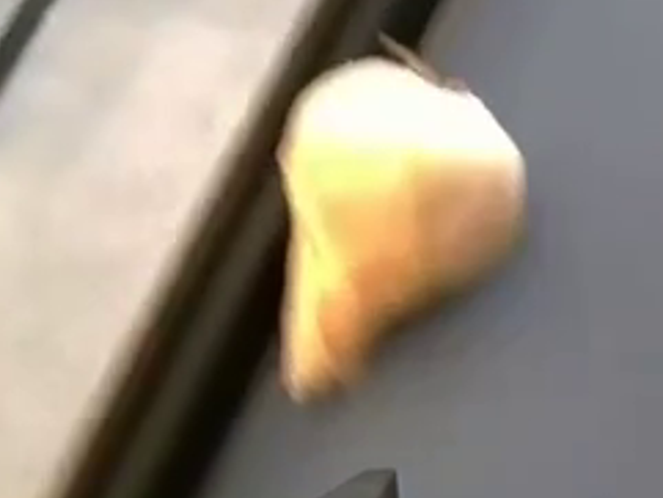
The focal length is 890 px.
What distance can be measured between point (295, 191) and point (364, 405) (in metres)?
0.046

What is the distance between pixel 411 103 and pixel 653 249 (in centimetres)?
5.6

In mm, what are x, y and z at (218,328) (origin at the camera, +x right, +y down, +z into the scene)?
(-22, 16, 189)

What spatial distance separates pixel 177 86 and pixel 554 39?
1.281 m

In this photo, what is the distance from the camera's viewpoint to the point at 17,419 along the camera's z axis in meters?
1.311

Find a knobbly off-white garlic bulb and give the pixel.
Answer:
[397, 204]

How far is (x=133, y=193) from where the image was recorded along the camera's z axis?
1392mm

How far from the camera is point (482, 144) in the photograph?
162 millimetres

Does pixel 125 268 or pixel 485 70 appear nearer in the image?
pixel 485 70

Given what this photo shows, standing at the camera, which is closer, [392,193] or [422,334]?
[392,193]

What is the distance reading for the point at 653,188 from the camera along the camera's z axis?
0.580ft

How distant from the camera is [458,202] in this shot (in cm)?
16.0

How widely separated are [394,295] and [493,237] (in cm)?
2.2

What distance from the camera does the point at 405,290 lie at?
17.6 cm

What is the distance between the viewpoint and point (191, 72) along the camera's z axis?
1441 mm

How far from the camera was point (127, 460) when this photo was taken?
185mm

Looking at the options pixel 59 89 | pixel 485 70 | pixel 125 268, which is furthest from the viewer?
pixel 59 89

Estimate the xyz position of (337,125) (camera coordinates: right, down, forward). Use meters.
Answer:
(0.002, -0.022, 0.167)
